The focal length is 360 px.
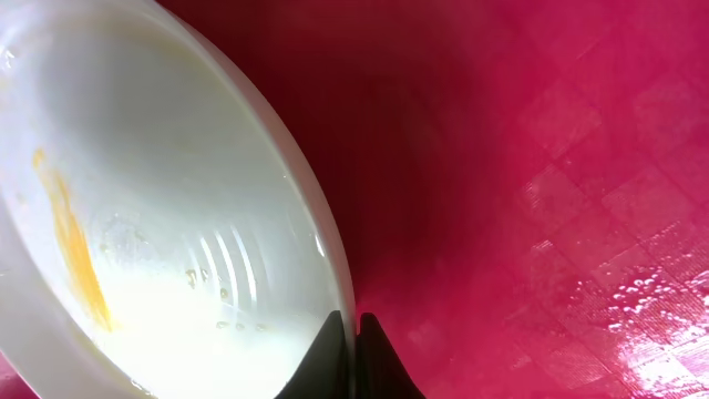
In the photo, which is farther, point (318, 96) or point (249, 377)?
point (249, 377)

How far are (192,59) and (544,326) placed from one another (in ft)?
0.380

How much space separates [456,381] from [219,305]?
79 mm

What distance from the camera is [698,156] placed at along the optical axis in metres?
0.072

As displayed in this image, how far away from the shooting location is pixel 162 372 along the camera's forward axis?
0.142m

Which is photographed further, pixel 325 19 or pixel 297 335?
pixel 297 335

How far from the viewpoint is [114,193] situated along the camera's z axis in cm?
11.8

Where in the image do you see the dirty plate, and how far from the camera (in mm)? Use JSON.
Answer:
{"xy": [145, 188], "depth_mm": 112}

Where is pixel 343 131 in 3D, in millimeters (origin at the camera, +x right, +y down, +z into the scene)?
(-2, -18, 98)

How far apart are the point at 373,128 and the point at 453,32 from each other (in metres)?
0.029

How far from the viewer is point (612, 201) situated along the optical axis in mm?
79

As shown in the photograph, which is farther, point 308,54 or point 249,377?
point 249,377

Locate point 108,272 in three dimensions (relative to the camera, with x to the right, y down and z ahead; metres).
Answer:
(-0.091, 0.028, 0.133)

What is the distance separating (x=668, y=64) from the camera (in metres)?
0.069

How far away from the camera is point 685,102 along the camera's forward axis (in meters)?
0.070

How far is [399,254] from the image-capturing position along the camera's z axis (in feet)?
0.336

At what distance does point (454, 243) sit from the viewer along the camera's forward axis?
0.315ft

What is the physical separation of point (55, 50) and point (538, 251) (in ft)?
0.490
